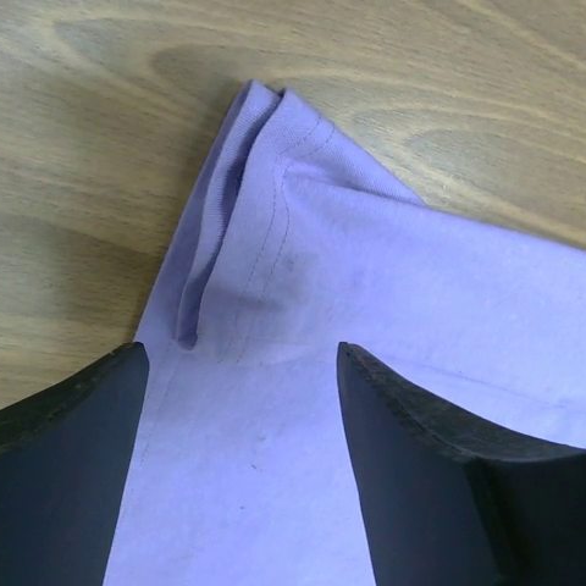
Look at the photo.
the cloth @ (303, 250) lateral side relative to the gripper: Right.
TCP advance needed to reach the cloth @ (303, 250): 44 mm.
